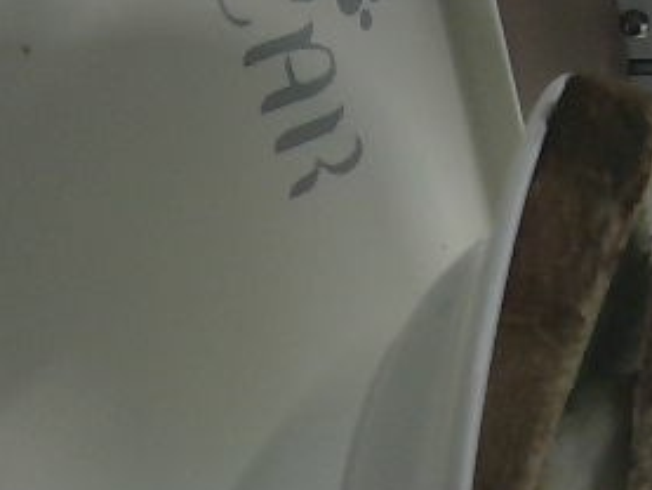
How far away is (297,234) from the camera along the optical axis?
0.773 ft

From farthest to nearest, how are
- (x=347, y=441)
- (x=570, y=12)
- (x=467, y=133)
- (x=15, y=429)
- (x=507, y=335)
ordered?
(x=570, y=12) > (x=467, y=133) > (x=347, y=441) > (x=15, y=429) > (x=507, y=335)

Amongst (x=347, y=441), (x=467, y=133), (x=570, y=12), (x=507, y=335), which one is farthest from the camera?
(x=570, y=12)

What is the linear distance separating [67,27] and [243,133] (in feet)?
0.162

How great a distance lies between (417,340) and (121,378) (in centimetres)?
5.8

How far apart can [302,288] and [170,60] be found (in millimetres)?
63

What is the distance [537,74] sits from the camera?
331 mm

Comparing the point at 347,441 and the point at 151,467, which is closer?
the point at 151,467

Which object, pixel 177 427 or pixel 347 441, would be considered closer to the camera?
pixel 177 427

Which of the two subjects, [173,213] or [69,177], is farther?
[173,213]

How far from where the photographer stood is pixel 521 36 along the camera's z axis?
319 mm

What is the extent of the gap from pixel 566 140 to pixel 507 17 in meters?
0.160

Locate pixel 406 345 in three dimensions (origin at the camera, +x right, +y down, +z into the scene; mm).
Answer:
(12, 16, 170)

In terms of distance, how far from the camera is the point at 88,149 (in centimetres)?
18.4

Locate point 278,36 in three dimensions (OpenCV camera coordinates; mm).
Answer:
(-10, -43, 224)

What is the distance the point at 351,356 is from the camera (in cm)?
25.7

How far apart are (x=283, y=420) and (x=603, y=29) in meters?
0.203

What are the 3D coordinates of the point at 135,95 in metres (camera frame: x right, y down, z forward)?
(-0.033, -0.026, 0.192)

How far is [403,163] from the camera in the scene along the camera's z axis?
0.882 feet

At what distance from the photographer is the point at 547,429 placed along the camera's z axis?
146 millimetres

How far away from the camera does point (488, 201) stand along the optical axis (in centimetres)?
30.8

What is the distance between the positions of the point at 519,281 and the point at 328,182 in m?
0.097

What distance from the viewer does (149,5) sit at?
0.193 metres
